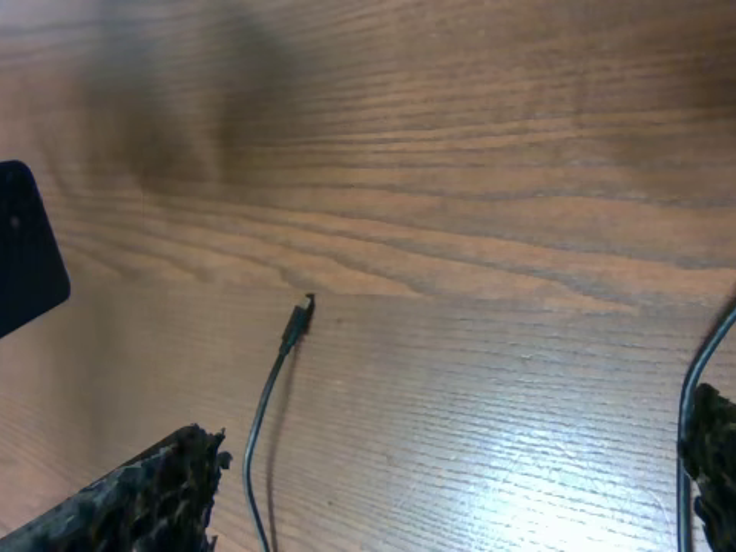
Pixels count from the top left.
Should the TCP slide left or right to align with the phone? Tell me briefly. -> Going by the photo, left.
How far does the hand have to reach forward to get level with the phone, in inches? Tell me briefly. -> About 4.9 in along the axis.
